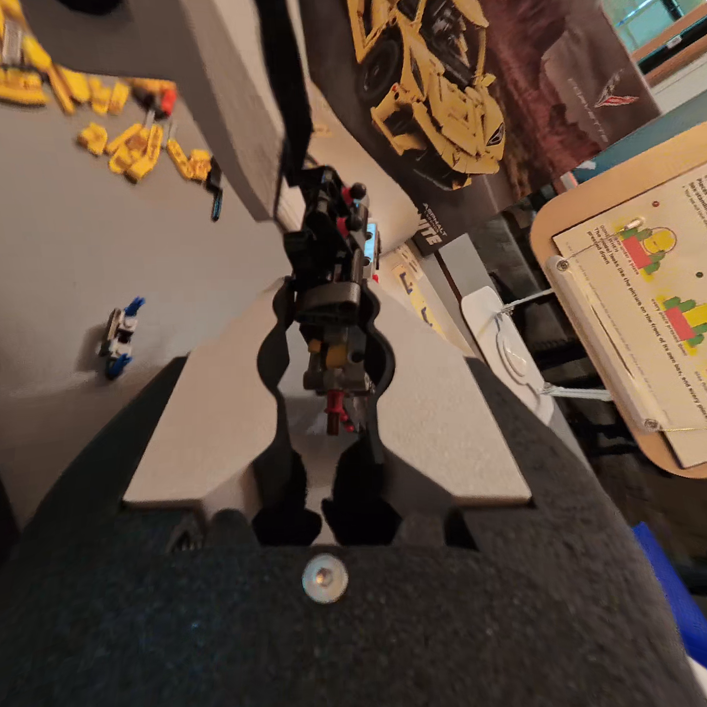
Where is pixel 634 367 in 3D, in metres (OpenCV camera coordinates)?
(0.303, 0.010, 0.430)

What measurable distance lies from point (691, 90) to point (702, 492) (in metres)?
3.175

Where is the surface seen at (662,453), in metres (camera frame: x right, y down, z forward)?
(0.331, 0.104, 0.439)

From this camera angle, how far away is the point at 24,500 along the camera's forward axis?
149 millimetres

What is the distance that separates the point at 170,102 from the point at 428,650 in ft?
1.138

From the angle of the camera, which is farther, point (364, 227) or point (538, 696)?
point (364, 227)

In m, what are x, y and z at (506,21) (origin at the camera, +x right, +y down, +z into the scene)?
(0.149, -0.330, 0.348)

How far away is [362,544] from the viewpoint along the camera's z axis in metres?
0.266

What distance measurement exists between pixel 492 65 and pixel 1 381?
481mm

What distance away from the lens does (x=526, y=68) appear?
36.0 centimetres

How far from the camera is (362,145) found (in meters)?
0.460

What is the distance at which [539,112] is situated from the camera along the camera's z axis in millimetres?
374

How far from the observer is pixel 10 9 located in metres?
0.193

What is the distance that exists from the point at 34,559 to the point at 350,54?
0.531m

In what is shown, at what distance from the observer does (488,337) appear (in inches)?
21.65

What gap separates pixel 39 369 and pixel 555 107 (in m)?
0.477

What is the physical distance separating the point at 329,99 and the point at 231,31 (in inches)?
18.17

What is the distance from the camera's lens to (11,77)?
18.2 centimetres

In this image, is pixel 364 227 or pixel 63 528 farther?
pixel 364 227

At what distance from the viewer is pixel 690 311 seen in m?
0.415
